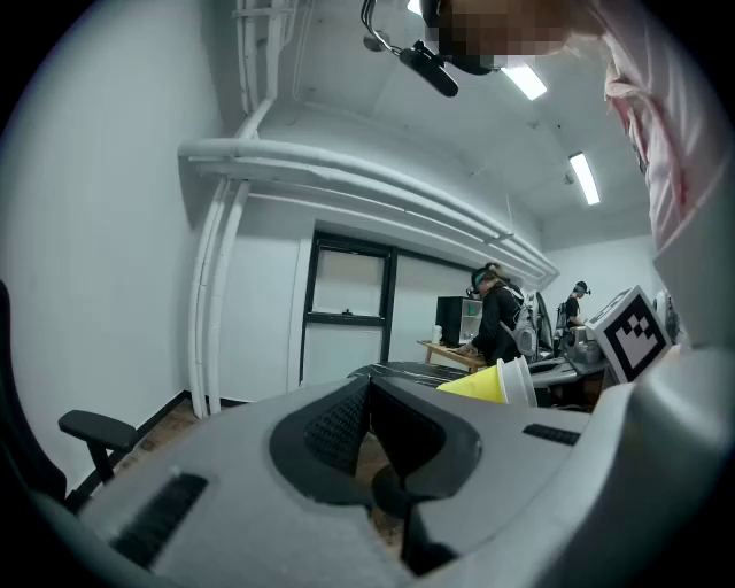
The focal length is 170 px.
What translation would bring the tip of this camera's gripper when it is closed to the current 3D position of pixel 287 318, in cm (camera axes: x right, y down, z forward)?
(-66.6, 17.3, 125.7)

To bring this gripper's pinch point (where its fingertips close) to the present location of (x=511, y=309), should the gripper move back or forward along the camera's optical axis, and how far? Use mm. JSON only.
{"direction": "forward", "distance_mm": 859}

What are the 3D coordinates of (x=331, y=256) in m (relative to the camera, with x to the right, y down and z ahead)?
(-0.379, -0.377, 1.827)

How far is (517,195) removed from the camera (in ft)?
7.605

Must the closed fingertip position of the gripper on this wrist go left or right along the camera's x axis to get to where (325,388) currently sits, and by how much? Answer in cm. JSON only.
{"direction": "left", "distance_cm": 3.1}

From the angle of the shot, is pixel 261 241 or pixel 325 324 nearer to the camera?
pixel 261 241

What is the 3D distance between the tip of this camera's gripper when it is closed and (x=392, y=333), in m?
1.960

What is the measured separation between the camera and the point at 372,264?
197.9cm

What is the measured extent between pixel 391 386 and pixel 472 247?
8.430 feet

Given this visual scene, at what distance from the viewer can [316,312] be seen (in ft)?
5.651

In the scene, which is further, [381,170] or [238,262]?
[238,262]

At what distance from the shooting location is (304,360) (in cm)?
168.1

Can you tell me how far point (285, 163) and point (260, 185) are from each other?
0.405m

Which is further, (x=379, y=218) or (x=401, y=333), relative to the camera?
(x=401, y=333)

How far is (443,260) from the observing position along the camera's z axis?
2300 millimetres

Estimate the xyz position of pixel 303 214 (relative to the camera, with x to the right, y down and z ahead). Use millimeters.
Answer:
(-567, -701, 1444)

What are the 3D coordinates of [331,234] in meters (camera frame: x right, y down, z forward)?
(-0.378, -0.610, 1.792)

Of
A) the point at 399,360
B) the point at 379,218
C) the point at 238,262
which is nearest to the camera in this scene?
the point at 238,262

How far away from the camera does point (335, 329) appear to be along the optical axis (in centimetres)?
179.7

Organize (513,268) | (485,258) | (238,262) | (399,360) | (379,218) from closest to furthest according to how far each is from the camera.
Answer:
(238,262) → (379,218) → (399,360) → (485,258) → (513,268)

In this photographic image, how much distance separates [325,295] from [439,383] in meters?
1.359

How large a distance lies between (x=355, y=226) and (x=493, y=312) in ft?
4.468

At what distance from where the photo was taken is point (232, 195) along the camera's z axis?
3.531ft

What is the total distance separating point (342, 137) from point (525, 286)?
3890 millimetres

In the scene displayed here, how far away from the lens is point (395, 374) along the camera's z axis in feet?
2.825

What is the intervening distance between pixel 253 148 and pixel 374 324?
1895 mm

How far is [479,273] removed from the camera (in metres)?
1.311
